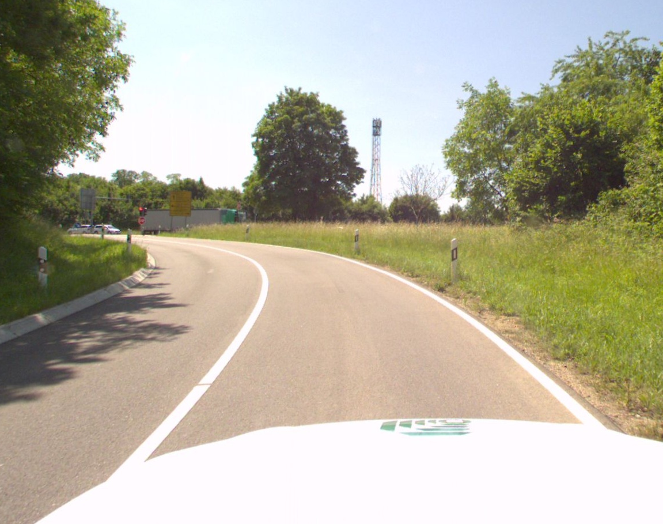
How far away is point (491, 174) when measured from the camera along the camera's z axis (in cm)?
2878

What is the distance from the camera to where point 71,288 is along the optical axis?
37.3ft

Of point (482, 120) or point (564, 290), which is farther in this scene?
point (482, 120)

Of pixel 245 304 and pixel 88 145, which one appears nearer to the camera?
pixel 245 304

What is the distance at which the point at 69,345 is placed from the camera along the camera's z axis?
754 centimetres

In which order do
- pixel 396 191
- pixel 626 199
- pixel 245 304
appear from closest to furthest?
1. pixel 245 304
2. pixel 626 199
3. pixel 396 191

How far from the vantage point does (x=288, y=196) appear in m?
54.5

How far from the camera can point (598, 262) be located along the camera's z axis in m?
11.1

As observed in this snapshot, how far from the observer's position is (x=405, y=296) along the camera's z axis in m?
10.2

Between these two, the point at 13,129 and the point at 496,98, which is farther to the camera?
the point at 496,98

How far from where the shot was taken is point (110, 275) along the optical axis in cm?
1385

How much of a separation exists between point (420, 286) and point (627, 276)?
13.2ft

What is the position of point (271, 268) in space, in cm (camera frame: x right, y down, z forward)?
(-158, 14, 1681)

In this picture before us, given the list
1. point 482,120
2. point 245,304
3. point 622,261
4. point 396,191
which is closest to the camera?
point 245,304

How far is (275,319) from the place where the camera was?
8366mm

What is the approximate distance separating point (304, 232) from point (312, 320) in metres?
28.2

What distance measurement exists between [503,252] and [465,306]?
7.95m

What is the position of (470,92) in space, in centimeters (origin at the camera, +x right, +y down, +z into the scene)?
(788, -927, 2953)

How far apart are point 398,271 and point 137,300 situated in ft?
22.6

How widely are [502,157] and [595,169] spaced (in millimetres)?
9197

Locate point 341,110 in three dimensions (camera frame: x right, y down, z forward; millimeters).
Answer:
(1457, -16584, 61494)

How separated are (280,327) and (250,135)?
49.8 meters

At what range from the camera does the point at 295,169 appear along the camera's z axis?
53811 millimetres
